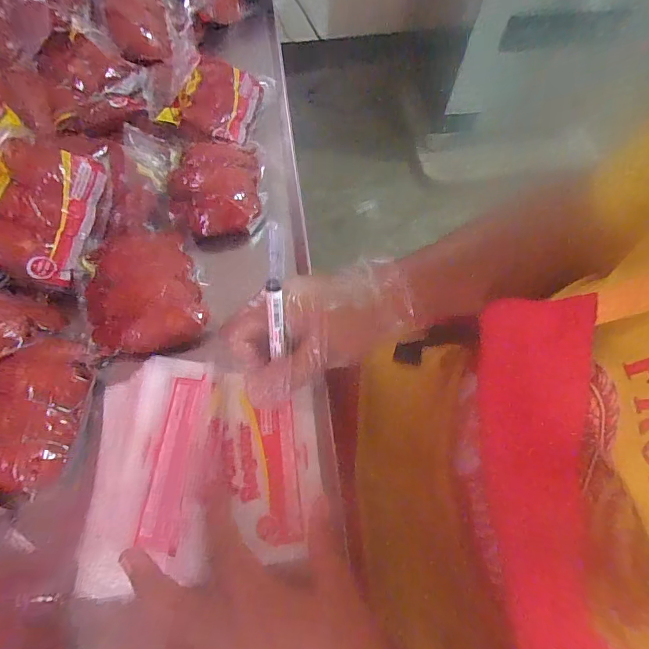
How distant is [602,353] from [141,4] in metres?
0.63

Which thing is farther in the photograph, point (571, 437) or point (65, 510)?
point (65, 510)

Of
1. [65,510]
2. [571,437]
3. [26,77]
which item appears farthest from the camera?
[26,77]

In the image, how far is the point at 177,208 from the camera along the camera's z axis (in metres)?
0.43

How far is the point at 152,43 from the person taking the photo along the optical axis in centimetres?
49.4

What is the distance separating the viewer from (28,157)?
1.163 ft

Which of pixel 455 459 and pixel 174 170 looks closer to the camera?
pixel 455 459

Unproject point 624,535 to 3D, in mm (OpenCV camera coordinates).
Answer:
(177, 125, 239)

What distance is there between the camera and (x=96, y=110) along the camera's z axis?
42.2cm

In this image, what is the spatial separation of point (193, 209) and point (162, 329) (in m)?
0.14

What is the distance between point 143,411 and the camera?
1.103ft

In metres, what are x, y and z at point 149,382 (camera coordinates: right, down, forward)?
(-0.148, 0.050, 0.343)

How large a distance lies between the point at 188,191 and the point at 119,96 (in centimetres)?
13.8

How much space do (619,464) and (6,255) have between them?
492 millimetres

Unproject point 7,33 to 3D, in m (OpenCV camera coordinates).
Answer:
(-0.315, -0.289, 0.401)

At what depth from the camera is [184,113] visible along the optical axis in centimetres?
46.3

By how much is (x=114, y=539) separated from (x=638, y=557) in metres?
0.34

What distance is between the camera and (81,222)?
1.275 feet

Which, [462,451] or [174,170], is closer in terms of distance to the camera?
[462,451]

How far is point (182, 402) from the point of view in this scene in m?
0.34

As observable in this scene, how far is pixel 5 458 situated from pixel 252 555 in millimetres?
207

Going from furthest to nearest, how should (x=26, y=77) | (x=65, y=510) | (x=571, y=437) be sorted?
1. (x=26, y=77)
2. (x=65, y=510)
3. (x=571, y=437)

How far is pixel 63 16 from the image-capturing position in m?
0.41
